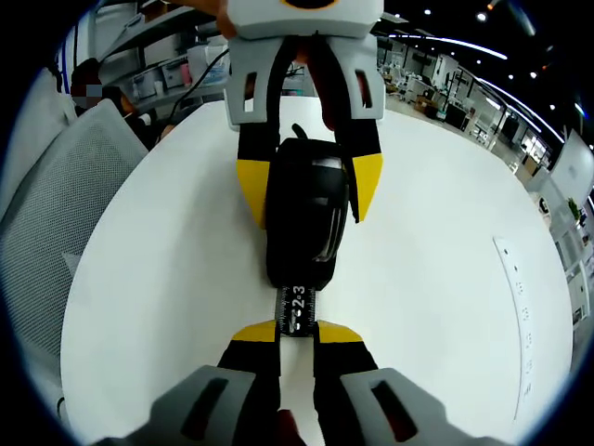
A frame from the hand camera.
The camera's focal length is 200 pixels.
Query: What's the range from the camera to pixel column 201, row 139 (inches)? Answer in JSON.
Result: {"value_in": 10.8}
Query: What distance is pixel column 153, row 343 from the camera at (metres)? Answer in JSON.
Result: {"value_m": 0.101}
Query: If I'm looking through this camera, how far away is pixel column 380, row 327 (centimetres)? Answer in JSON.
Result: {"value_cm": 12.4}
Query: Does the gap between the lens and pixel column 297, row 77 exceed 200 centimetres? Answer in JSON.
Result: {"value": false}
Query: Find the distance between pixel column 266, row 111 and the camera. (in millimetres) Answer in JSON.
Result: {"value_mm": 98}
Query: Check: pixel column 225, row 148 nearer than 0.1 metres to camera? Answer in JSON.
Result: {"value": false}
